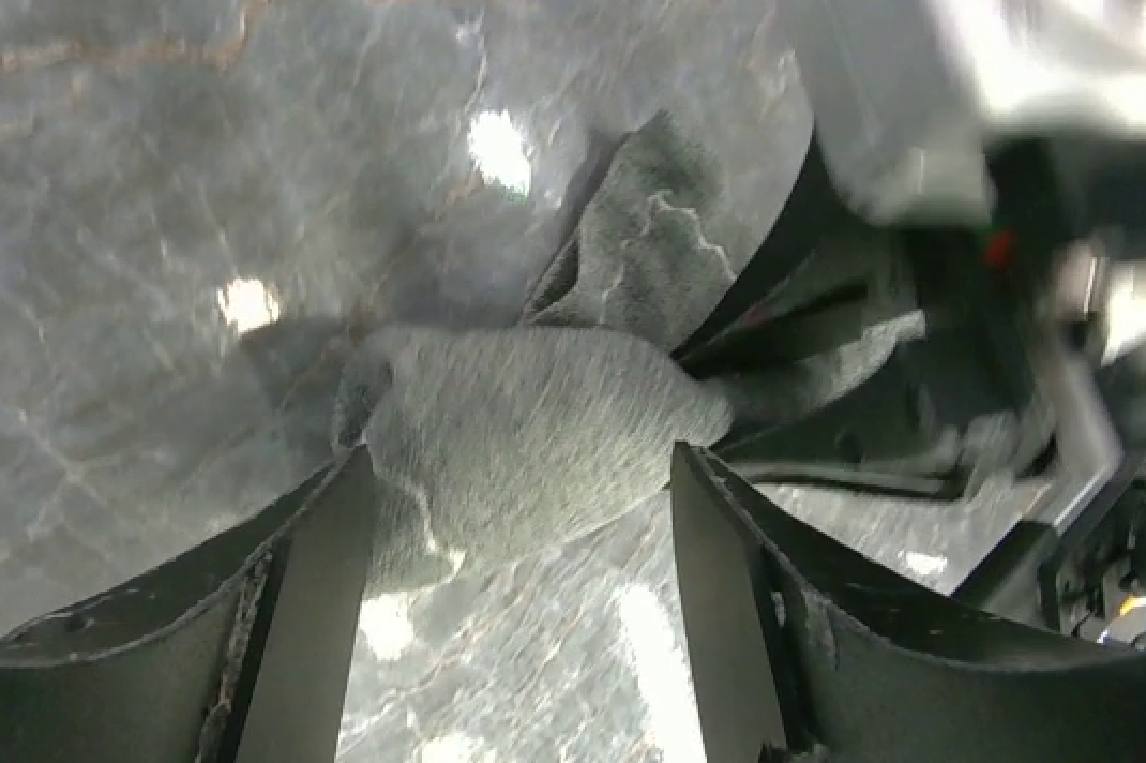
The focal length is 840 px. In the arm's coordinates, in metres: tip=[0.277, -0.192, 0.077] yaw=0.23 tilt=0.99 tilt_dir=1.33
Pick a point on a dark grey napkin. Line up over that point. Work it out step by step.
Dark grey napkin: pixel (521, 436)
Spot straight below the gripper: (439, 449)
Gap right in the picture ≈ 0.020 m
Gap up in the picture ≈ 0.002 m
Picture right, in the arm's axes = (cos(yaw), sin(yaw)) = (cos(0.23), sin(0.23)) = (0.974, 0.228)
Picture up, in the arm's axes = (-sin(yaw), cos(yaw)) = (-0.228, 0.974)
Move = gap right × picture right + gap up × picture up = 0.020 × (0.974, 0.228) + 0.002 × (-0.228, 0.974) = (0.019, 0.007) m
New position = tip + move = (0.277, -0.192) + (0.019, 0.007) = (0.296, -0.185) m
Distance to move = √(0.019² + 0.007²) = 0.02025 m
Lined up already (within 0.02 m)? 0.02025 ≥ 0.02, so no
